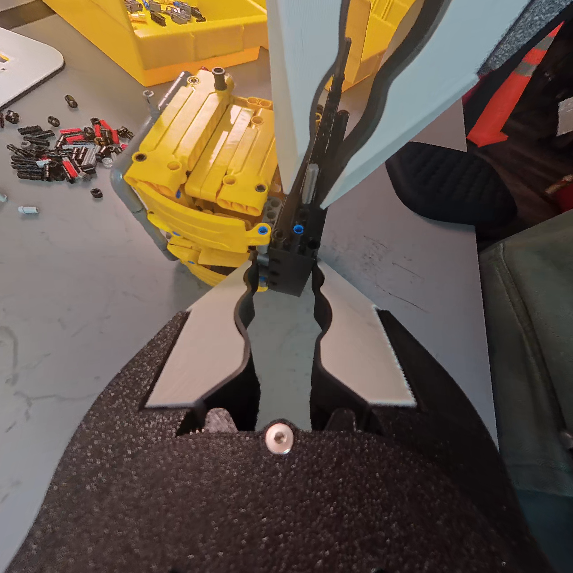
Is point (x=125, y=507) nearer to the camera than point (x=245, y=4), or the other way round? Use a full sentence.
Of point (x=125, y=507) and point (x=245, y=4), the one nearer the lens is point (x=125, y=507).
How much more remote from the camera is point (x=272, y=331) than point (x=155, y=122)? Use a full sentence.
Point (x=272, y=331) sits deeper in the scene than point (x=155, y=122), by 66 mm.
Measure point (x=60, y=329) to point (x=245, y=4), straight line. Tell me briefly.
Straight-line distance, point (x=60, y=329) to point (x=245, y=4): 449 mm.
Quick one: depth of point (x=60, y=329)? Use a full sentence.
Looking through the camera, point (x=60, y=329) is about 154 mm away.
Calculate the distance from point (x=155, y=122) to point (x=125, y=507). Use a full sentence.
distance from point (x=155, y=122) to point (x=125, y=507) is roughly 150 mm
How far is point (x=374, y=338) to point (x=224, y=209)? Tell me briefly.
Straight-line distance, point (x=374, y=338) to point (x=224, y=209): 100 mm.
